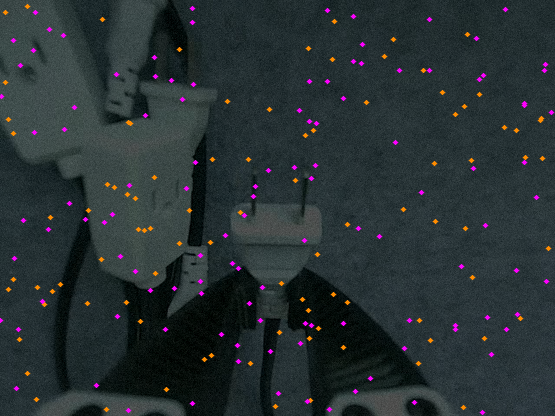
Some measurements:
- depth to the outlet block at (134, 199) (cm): 11.6
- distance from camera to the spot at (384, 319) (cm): 17.6
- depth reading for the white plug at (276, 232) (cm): 10.9
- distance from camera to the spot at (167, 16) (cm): 13.3
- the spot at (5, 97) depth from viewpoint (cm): 12.2
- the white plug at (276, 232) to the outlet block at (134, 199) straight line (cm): 4.4
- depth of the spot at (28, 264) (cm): 15.3
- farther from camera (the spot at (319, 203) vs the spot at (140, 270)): spot at (319, 203)
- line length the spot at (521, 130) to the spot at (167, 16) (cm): 14.5
